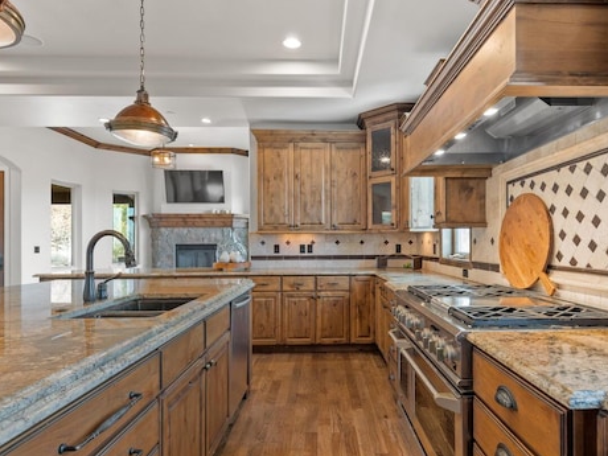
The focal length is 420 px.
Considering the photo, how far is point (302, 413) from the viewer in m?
2.94

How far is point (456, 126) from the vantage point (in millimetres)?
1800

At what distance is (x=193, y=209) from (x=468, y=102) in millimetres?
7650

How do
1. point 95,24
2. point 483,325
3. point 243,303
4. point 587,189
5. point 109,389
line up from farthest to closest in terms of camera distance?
point 95,24, point 243,303, point 587,189, point 483,325, point 109,389

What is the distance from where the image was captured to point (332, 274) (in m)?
4.43

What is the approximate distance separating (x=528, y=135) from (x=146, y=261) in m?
7.86

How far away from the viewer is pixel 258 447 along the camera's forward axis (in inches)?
97.8

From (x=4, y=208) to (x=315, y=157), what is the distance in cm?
472

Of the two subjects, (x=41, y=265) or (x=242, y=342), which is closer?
(x=242, y=342)

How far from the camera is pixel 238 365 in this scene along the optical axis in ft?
9.28

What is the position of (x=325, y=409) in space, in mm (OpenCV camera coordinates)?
(161, 1298, 2988)

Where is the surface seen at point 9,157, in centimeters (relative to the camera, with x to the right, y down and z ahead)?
(-406, -97, 624)

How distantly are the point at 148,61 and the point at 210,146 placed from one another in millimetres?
4389

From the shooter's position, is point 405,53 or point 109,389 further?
point 405,53

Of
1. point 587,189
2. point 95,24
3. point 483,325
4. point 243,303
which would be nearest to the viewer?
point 483,325

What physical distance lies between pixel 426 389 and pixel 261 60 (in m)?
3.24

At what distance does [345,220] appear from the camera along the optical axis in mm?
4824

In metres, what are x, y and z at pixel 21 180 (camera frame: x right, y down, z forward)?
(-4.01, -0.67, 6.40)

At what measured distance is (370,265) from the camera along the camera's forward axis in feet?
16.7

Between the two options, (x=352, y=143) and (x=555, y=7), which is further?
(x=352, y=143)

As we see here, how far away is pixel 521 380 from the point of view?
1.13 metres

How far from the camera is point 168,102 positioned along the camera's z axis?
4.44 meters

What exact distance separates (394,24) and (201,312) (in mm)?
2217
